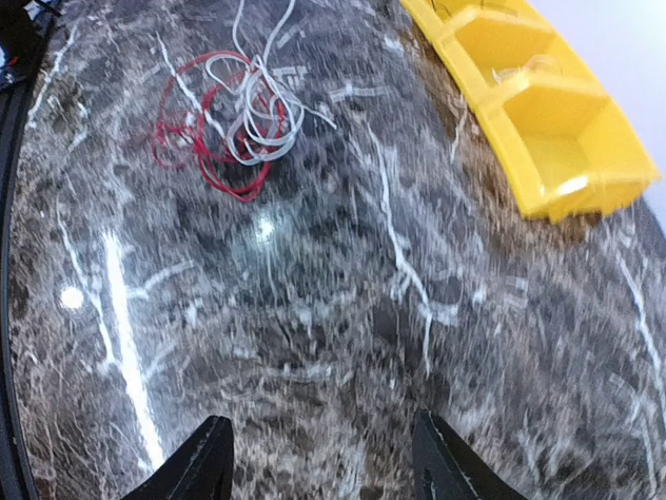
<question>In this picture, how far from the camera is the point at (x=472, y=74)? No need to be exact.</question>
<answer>about 33 cm</answer>
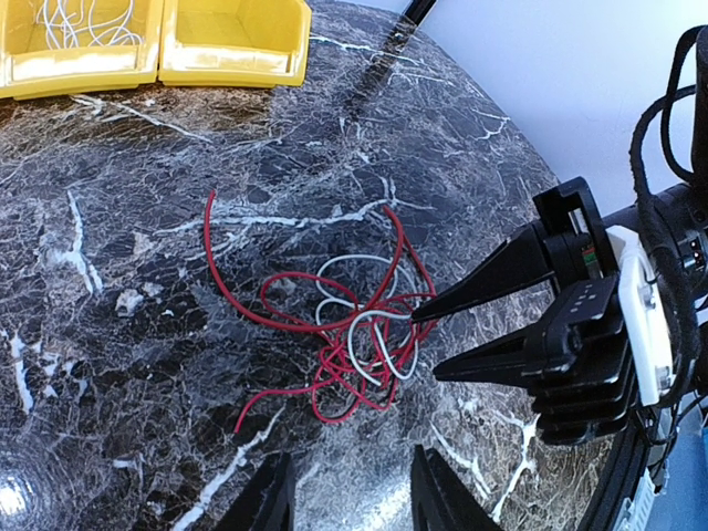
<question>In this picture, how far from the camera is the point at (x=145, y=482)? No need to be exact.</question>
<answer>about 14 cm</answer>
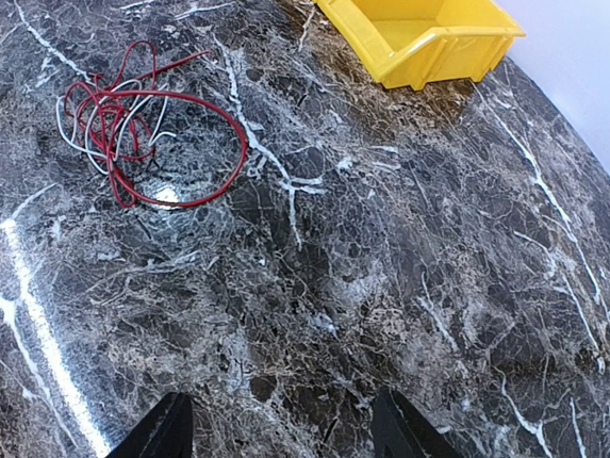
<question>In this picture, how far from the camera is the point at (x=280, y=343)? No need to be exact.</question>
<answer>about 21 cm</answer>
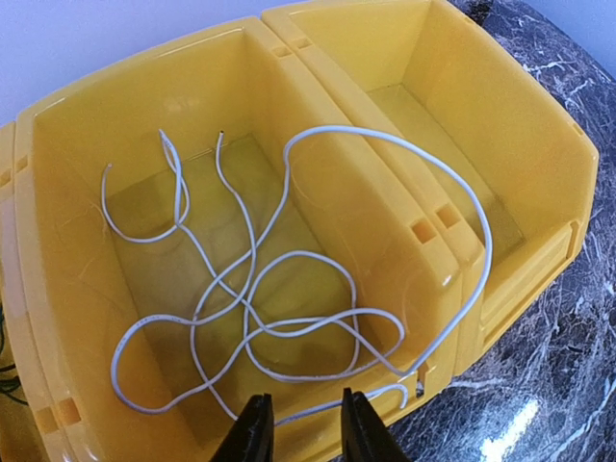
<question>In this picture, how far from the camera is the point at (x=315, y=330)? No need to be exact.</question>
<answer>about 15 cm</answer>
